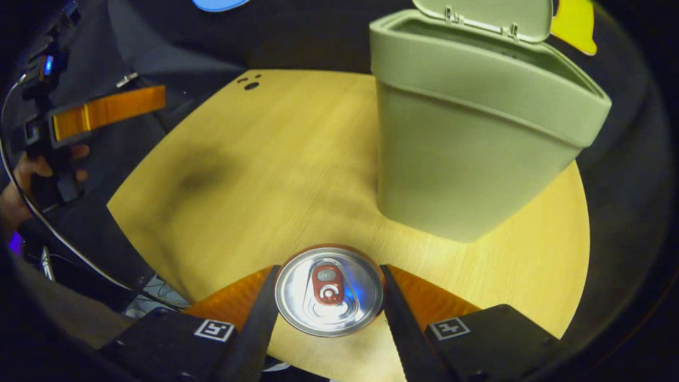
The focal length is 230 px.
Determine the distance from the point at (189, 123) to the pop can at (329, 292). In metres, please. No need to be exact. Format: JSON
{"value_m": 0.57}
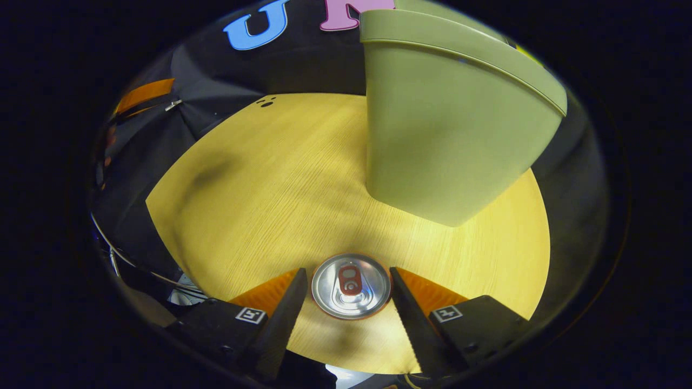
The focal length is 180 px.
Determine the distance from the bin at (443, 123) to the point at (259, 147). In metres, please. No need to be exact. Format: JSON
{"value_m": 0.38}
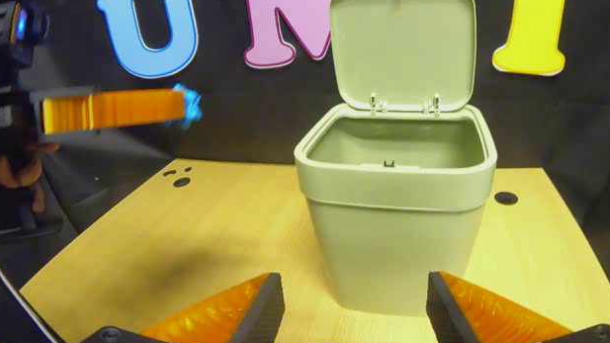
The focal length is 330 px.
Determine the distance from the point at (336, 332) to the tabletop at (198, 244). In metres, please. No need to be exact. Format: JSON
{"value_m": 0.34}
